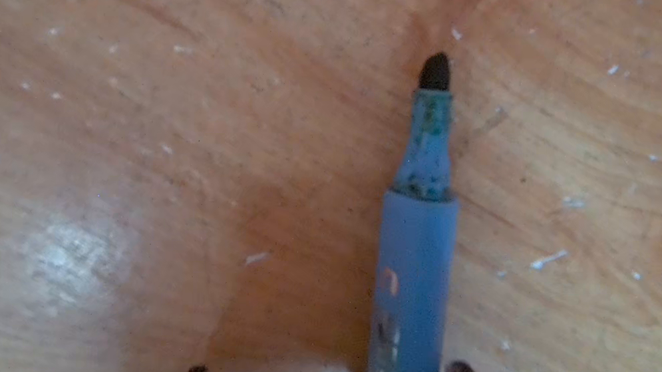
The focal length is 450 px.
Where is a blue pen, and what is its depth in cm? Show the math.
Location: (418, 211)
Opposite edges: (373, 298), (445, 305)
Span in the image = √((445 - 373)² + (305 - 298)²) = 72 px
Actual span ≈ 1.4 cm
Depth = focal length · actual span / span in the image = 450 · 1.4 / 72 = 8.8 cm
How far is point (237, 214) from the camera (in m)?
0.095
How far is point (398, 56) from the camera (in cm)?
9.5
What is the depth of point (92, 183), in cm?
9.1
